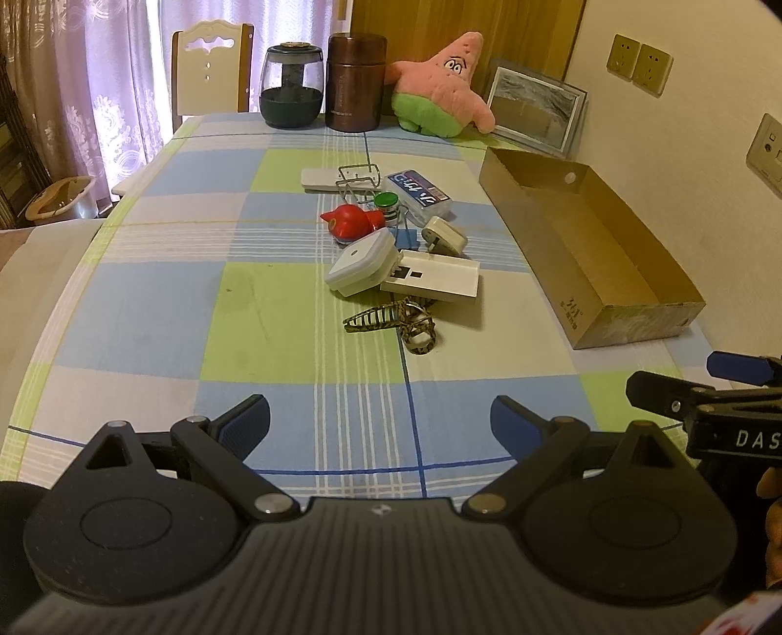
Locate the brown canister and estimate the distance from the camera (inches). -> (355, 83), 22 inches
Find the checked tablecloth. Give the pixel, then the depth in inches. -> (171, 303), 13 inches
